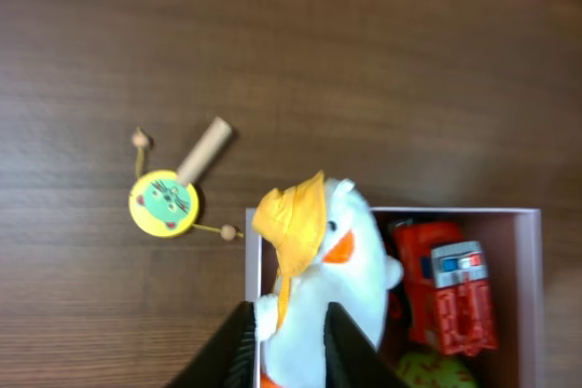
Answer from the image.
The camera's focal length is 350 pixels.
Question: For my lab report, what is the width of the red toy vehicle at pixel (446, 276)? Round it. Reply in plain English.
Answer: About 6 cm across.

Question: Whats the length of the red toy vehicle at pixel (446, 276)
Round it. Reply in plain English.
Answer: Around 9 cm, longest side.

